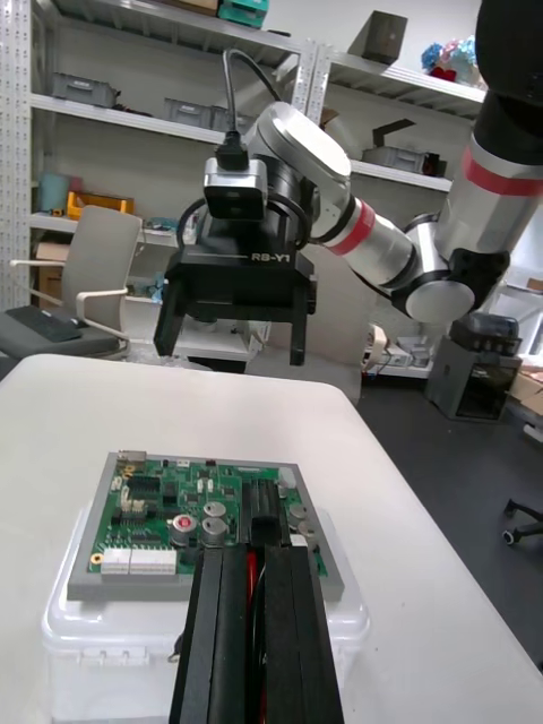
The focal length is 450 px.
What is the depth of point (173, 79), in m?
2.466
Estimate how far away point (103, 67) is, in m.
2.380
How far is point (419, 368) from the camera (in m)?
3.105
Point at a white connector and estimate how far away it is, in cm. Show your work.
Location: (140, 561)
Opposite edges: (130, 561), (175, 561)
Size in pixels = 175 - 130 = 45 px
True size ≈ 3.1 cm
Distance = focal length × true size / size in pixels = 450 × 3.1 / 45 = 31.0 cm
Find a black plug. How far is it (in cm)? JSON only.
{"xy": [231, 154], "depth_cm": 28.9}
